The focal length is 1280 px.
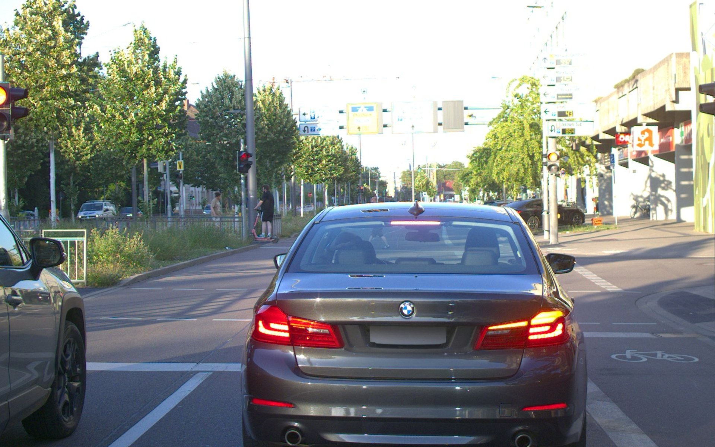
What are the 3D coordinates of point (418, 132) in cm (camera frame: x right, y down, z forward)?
(382, -518, 7657)

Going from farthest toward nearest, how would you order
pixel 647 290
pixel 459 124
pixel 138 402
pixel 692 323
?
pixel 459 124 → pixel 647 290 → pixel 692 323 → pixel 138 402

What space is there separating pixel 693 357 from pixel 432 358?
6841 millimetres

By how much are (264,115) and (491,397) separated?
47666mm

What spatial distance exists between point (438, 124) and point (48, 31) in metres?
50.4

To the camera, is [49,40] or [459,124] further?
[459,124]

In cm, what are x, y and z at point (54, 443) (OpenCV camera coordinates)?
(-184, 136, 781)

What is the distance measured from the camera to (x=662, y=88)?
176 feet

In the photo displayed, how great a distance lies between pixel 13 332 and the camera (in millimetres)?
6414

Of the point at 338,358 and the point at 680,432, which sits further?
the point at 680,432

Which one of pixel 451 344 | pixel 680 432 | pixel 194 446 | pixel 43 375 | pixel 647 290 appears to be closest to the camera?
pixel 451 344

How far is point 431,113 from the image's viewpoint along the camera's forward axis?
76366 millimetres

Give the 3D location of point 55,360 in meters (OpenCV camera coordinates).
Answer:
(-1.73, 0.81, 7.35)

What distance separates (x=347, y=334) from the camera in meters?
6.12

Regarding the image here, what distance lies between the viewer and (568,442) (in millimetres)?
6071

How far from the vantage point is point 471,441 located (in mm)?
6028

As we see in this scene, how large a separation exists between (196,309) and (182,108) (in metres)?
19.9

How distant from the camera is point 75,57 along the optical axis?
2725cm

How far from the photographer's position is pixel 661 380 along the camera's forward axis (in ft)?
35.0

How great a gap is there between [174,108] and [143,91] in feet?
3.89

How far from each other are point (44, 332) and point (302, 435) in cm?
177

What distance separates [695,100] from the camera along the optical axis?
48992 mm
